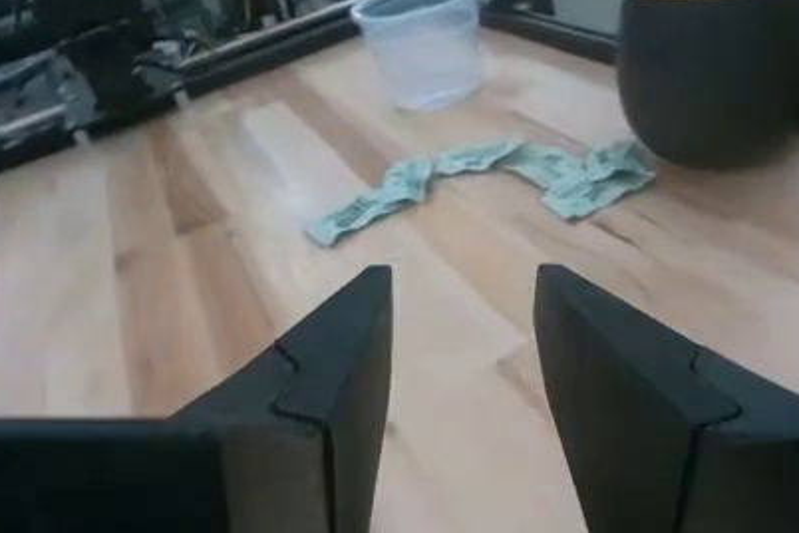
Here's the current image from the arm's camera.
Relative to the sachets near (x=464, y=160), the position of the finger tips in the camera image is lower.
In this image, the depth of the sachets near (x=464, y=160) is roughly 44 cm.
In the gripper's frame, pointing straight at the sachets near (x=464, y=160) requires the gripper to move down.
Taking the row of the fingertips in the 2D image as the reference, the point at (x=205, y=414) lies below it.
